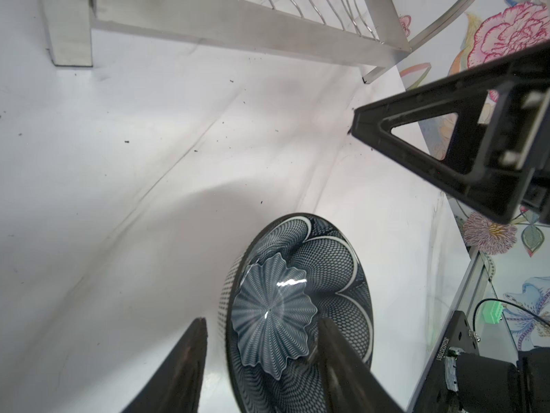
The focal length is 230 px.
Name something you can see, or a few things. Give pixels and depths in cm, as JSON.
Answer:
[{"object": "dark flower-patterned bowl", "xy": [296, 282], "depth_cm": 18.4}]

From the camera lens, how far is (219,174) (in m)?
0.182

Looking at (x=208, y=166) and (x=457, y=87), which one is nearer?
(x=457, y=87)

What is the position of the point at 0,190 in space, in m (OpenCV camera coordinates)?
(-0.135, -0.007, 0.106)

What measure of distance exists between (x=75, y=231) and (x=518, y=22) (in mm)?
663

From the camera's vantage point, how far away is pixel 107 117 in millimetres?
140

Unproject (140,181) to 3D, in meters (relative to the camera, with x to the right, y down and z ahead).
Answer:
(-0.087, -0.015, 0.145)

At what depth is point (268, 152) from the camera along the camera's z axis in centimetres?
21.7

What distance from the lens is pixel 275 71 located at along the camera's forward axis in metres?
0.247

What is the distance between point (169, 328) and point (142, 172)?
0.308ft

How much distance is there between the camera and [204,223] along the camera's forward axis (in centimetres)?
16.7

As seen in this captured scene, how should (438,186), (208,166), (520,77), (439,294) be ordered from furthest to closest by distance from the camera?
(439,294) > (208,166) > (438,186) > (520,77)

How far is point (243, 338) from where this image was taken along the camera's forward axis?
15.0cm

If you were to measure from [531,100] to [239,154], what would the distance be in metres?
0.165

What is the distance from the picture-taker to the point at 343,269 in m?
0.178

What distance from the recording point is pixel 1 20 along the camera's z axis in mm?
118

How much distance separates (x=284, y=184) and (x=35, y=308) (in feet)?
0.594
